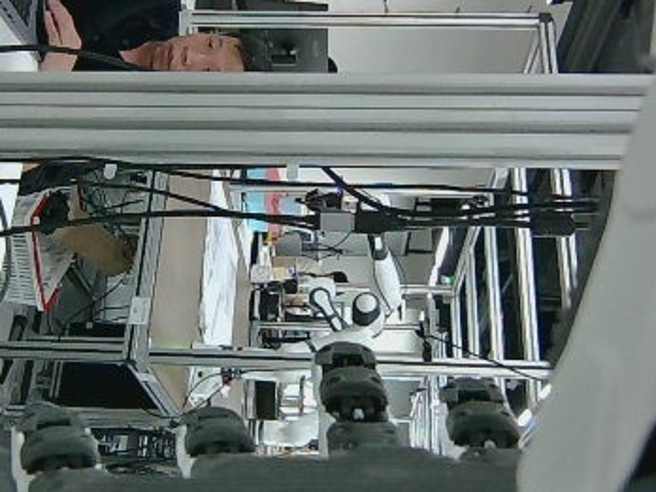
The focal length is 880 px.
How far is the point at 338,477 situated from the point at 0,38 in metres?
1.224

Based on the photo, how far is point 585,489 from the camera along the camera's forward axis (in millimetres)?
103

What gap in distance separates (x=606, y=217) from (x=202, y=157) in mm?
491

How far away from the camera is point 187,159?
2.010ft

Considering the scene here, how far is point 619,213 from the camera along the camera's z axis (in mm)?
115

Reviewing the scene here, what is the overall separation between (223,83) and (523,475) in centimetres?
52.4

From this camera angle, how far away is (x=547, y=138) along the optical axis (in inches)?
23.56

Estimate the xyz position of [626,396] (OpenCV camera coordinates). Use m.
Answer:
(0.034, 0.017, 0.102)

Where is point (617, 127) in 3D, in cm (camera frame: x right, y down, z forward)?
(19.4, -8.0, 59.9)

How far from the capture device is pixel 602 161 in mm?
603

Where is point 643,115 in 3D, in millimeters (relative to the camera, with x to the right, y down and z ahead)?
(45, -19, 127)

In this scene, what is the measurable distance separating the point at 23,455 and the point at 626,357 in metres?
0.240

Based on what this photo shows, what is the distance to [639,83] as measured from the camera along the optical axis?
60.3 centimetres

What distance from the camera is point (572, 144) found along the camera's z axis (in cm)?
60.0

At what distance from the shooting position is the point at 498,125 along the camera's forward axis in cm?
59.8

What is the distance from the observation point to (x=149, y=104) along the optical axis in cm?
60.4

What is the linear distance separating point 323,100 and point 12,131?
218mm
